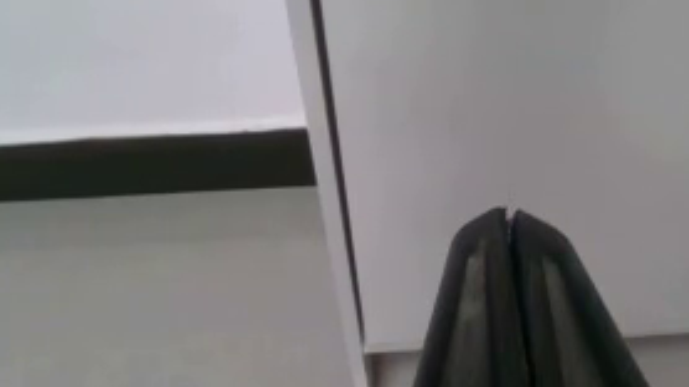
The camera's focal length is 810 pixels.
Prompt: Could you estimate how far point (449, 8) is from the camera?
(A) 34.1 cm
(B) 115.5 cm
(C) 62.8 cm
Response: A

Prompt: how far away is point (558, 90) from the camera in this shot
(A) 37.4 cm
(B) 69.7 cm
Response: A

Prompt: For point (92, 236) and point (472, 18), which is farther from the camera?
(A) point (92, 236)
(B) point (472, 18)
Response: A

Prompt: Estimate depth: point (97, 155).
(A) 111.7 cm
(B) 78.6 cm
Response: B

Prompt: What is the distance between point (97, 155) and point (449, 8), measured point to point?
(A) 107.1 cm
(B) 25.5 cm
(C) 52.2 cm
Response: C

